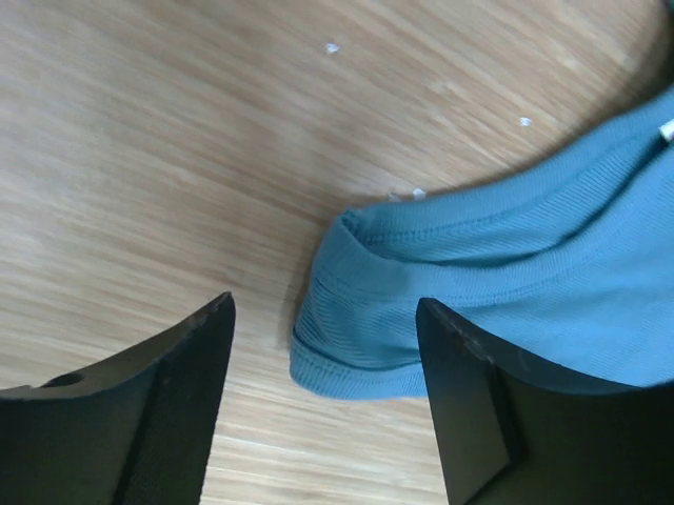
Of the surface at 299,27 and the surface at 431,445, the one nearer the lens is the surface at 299,27.
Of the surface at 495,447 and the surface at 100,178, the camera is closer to the surface at 495,447.
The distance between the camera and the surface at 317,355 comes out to 15.7 centimetres.
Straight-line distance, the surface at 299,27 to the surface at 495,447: 12.9 centimetres.
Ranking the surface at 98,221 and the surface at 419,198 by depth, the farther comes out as the surface at 419,198.
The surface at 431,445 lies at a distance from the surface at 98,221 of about 18.2 centimetres.
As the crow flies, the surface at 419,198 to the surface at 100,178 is 11.2 centimetres.
